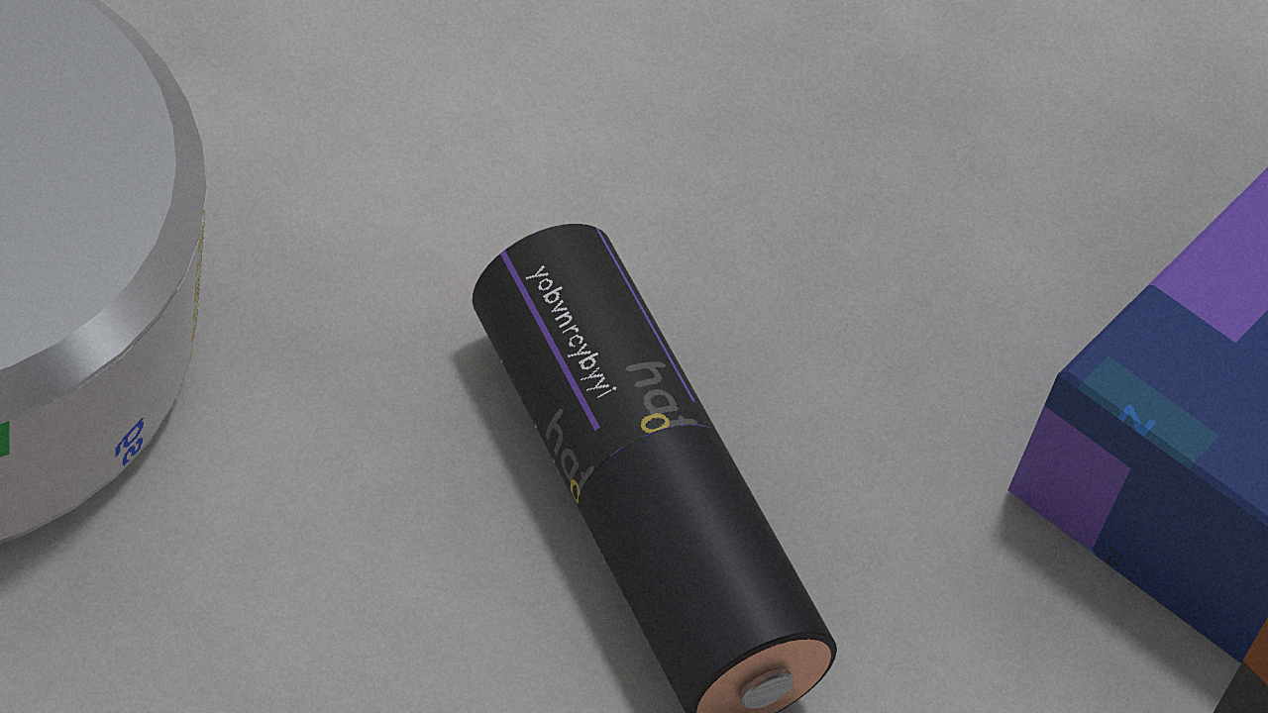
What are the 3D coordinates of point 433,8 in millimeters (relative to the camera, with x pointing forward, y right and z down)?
(476, -30, -53)

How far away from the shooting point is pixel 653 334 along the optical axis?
42.0 centimetres

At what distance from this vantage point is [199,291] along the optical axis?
0.436m

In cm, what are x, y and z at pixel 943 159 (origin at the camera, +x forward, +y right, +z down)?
(47.3, 4.6, -2.9)

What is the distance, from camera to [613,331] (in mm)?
416

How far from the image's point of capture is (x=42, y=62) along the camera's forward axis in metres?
0.411

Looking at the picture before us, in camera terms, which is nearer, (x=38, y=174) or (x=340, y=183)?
(x=38, y=174)

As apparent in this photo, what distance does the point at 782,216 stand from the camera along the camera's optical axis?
1.513 feet

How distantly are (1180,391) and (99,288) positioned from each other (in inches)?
5.55

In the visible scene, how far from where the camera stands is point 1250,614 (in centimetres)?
41.7

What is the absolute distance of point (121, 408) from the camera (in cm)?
39.9

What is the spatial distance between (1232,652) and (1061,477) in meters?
0.033

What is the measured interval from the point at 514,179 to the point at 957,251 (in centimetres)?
6.6

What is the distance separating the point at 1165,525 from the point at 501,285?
94 mm

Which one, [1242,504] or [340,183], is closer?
[1242,504]

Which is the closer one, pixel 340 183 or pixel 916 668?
pixel 916 668

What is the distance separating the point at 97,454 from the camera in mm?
401

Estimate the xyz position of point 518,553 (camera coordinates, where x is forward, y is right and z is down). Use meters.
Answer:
(0.418, -0.015, 0.026)

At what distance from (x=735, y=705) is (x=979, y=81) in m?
0.127

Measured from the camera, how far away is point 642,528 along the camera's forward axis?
15.81 inches

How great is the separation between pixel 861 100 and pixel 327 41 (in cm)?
8.1
